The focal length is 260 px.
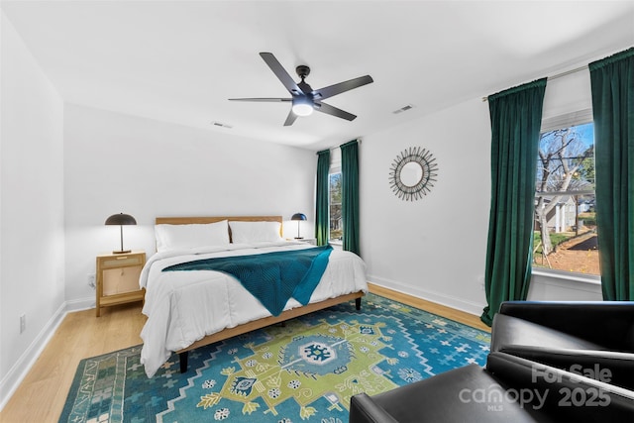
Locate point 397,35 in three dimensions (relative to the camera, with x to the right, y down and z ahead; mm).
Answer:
(632, -1380, 2006)

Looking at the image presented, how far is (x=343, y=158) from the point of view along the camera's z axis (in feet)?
16.2

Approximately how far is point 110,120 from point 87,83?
853 mm

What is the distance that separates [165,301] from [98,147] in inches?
111

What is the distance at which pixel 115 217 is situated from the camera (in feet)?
10.1

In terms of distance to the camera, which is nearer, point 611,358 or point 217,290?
point 611,358

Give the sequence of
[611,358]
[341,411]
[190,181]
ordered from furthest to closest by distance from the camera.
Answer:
1. [190,181]
2. [341,411]
3. [611,358]

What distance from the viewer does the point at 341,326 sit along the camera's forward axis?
8.99ft

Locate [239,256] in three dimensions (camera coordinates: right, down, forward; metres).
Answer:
(-0.90, 0.51, 2.96)

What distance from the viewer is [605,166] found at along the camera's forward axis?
7.13ft

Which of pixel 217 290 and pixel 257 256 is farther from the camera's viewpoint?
pixel 257 256

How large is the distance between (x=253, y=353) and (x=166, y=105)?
313cm

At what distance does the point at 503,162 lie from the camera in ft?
9.07

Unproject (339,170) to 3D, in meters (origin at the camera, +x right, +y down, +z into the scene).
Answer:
(0.46, -0.84, 5.28)

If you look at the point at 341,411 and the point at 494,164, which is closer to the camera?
the point at 341,411

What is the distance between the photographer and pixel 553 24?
6.20 feet

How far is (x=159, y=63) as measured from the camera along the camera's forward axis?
2.37m

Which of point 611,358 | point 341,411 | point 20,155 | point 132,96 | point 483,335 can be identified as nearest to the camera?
point 611,358

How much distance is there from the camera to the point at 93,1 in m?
1.69

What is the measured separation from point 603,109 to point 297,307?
128 inches

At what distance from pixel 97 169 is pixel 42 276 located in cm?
156

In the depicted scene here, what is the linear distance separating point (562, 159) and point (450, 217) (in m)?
1.23

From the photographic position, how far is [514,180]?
267 cm
